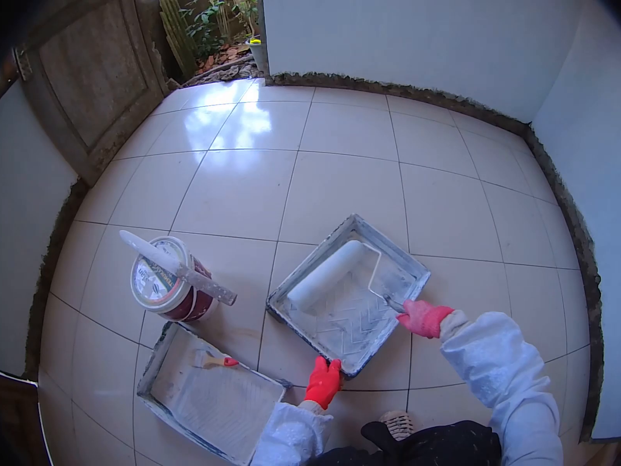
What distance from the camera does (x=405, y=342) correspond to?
22.05 inches

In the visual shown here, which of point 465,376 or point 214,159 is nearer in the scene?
point 465,376

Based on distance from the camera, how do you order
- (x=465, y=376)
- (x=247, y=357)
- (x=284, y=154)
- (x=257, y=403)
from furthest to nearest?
(x=284, y=154) → (x=247, y=357) → (x=257, y=403) → (x=465, y=376)

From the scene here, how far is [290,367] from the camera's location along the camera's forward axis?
54.0 cm

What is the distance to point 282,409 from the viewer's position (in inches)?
13.69

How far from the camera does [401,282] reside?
63.6cm

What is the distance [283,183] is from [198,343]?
579 mm

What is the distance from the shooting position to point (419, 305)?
0.43 meters

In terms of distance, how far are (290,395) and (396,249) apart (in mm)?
483

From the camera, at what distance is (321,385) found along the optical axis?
403 millimetres

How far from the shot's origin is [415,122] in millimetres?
1028

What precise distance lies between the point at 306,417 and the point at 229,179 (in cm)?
78.0

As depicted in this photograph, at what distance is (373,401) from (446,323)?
0.31 meters

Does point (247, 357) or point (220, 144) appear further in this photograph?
point (220, 144)

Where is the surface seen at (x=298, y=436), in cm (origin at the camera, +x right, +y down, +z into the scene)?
(-2.6, 35.3, 30.6)

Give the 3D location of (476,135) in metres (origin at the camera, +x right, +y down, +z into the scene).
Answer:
(0.924, -0.568, 1.036)

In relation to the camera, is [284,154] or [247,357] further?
[284,154]

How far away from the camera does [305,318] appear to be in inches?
22.29

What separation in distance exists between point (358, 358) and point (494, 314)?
33.3 cm

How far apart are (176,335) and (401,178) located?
0.91 meters

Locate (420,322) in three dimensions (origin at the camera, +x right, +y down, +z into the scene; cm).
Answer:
(20.6, 16.7, 39.5)

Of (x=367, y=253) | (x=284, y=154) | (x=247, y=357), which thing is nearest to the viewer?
(x=247, y=357)

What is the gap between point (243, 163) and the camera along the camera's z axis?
34.72 inches
